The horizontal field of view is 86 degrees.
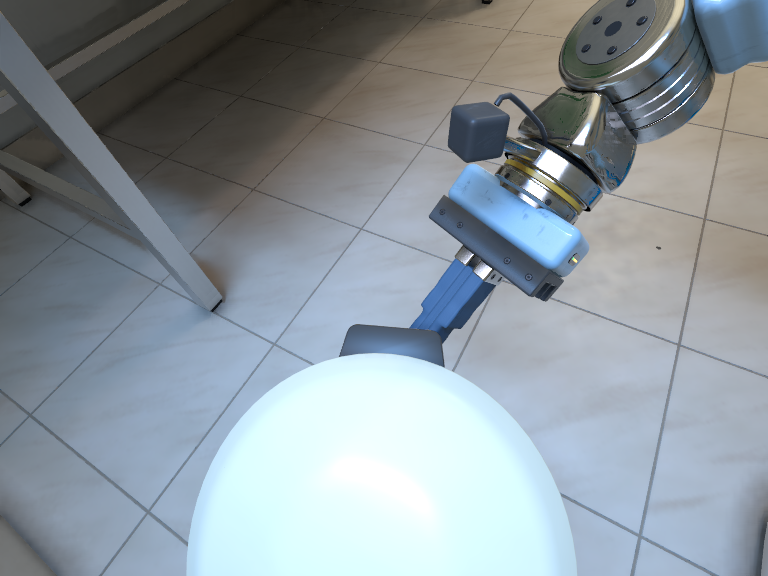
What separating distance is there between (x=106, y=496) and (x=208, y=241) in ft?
1.789

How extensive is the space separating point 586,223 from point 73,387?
1097mm

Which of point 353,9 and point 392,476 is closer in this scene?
point 392,476

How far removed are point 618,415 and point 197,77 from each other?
1582 mm

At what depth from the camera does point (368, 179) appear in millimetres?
1043

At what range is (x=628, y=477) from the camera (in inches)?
24.22

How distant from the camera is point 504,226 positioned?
0.269 meters

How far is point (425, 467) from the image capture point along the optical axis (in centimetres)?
24.6

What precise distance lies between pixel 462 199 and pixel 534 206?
5.0cm

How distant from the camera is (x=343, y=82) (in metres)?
1.313

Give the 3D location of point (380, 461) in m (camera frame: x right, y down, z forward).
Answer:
(-0.002, 0.105, 0.248)

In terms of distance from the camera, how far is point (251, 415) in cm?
29.0

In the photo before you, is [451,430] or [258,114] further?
[258,114]

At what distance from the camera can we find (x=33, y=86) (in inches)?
18.20

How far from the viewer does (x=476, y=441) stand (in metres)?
0.254

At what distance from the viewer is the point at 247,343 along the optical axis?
808 mm

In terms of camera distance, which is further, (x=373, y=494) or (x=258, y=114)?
(x=258, y=114)

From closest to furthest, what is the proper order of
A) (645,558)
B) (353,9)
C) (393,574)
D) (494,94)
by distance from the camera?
(393,574)
(645,558)
(494,94)
(353,9)

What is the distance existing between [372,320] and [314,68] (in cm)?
100.6

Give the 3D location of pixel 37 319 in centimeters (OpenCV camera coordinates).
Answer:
(-75.4, 6.9, 89.3)

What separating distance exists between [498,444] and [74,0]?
1541 millimetres

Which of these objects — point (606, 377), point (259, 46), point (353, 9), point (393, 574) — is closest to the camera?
point (393, 574)

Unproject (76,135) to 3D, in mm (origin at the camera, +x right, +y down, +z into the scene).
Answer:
(-387, -192, 517)
